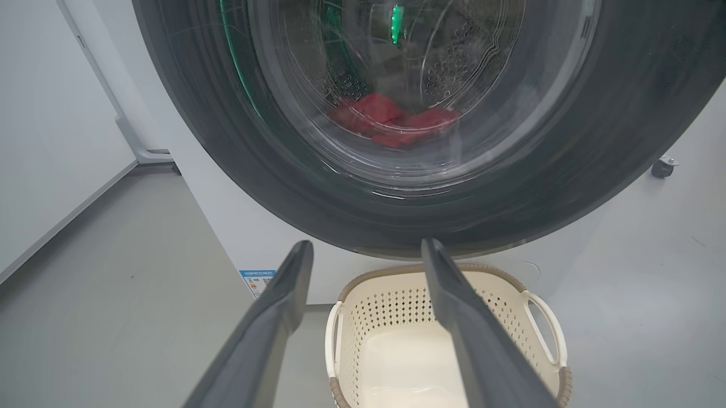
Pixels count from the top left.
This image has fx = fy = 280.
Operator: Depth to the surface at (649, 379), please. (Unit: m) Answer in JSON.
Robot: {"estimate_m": 0.459}
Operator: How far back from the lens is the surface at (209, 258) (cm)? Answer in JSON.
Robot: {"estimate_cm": 55.8}
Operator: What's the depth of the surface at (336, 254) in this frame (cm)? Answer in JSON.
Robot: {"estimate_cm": 42.1}
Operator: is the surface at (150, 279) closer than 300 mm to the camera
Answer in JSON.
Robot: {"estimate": false}
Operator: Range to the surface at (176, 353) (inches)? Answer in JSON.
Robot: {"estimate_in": 16.7}
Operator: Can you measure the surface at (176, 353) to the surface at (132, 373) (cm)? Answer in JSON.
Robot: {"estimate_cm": 6.3}
